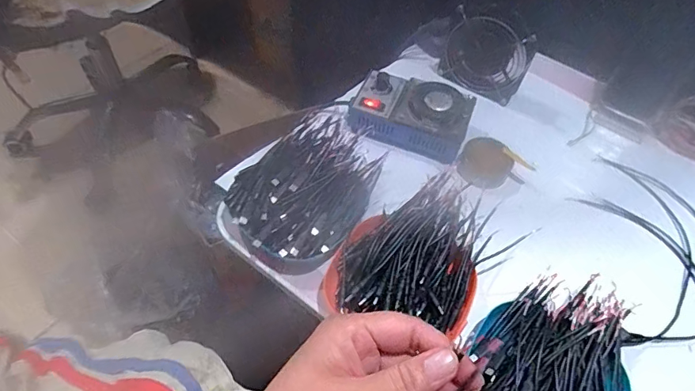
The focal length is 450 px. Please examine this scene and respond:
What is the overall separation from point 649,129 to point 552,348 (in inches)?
16.36

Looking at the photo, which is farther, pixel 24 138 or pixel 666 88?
pixel 24 138

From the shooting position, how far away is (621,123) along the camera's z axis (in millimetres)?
651

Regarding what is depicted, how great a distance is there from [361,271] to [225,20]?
1.11 meters

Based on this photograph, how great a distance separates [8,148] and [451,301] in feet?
3.97

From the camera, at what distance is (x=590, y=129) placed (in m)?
0.64

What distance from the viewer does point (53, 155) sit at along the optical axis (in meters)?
1.13

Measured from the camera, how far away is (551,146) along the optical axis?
0.60m

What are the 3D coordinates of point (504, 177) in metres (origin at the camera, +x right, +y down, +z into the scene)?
(0.196, -0.022, 0.561)

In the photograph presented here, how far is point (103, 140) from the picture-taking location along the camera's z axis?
1135mm

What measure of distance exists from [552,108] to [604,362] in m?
0.39

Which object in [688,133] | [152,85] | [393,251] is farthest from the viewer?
[152,85]

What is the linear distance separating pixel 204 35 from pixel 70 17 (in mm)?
628

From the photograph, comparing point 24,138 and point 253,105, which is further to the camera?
point 253,105

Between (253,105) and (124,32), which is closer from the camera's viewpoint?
(124,32)

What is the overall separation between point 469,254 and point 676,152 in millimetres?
394

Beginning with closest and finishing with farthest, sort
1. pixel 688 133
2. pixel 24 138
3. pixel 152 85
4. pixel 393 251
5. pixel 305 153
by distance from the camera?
pixel 393 251
pixel 305 153
pixel 688 133
pixel 24 138
pixel 152 85

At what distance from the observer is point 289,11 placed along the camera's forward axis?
125.0 cm

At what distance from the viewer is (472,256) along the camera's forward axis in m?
0.46

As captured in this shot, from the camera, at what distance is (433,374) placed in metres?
0.23

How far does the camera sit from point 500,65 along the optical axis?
64.5 centimetres

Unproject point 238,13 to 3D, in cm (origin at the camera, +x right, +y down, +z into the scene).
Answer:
(-31.3, -52.4, 129.1)

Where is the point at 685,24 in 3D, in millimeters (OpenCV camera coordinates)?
(454, -229, 603)
